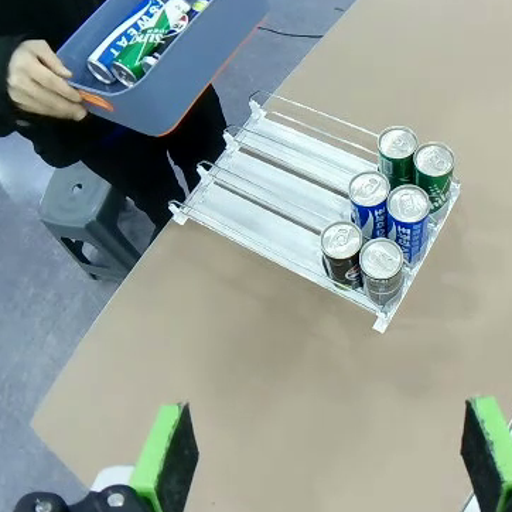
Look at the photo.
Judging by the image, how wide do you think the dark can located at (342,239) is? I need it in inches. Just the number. 1.7
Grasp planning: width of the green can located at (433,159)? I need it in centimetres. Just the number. 4.6
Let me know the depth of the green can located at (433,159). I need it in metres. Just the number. 0.620
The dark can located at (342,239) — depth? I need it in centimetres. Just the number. 61.0
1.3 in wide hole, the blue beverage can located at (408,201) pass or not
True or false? false
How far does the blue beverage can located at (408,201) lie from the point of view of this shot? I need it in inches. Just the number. 23.6
